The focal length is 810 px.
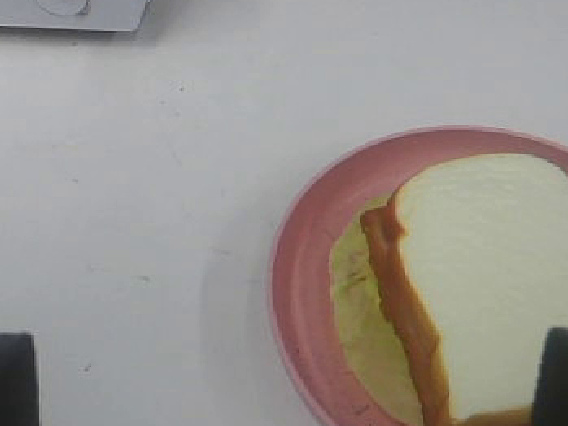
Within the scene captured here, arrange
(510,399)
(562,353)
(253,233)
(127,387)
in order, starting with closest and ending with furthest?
1. (562,353)
2. (510,399)
3. (127,387)
4. (253,233)

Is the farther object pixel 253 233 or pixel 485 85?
pixel 485 85

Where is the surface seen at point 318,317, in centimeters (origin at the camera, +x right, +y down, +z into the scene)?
(1.7, 5.1, 39.7)

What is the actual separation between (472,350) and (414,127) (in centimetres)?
18.9

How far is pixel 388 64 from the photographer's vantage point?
53.3 cm

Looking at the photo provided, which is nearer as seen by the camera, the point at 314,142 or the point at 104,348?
the point at 104,348

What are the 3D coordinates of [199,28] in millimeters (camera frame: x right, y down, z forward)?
(-59, -128, 557)

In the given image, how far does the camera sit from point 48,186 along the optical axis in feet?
1.533

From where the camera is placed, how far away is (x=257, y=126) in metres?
0.496

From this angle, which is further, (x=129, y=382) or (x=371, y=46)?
(x=371, y=46)

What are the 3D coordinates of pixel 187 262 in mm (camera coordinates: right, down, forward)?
(-51, 26, 433)

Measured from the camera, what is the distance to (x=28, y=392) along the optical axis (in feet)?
0.381

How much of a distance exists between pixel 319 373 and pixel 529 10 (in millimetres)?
328

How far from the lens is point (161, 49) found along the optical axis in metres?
0.542

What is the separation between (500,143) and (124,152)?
0.715 feet

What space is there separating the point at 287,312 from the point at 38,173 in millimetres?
179

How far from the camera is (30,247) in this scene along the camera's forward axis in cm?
43.9

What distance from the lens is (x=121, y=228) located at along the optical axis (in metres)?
0.447

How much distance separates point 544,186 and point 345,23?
8.60 inches

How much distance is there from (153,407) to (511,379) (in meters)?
0.162

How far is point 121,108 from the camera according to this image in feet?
1.663

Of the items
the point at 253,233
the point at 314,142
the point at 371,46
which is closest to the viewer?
the point at 253,233

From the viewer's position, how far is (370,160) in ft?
1.454
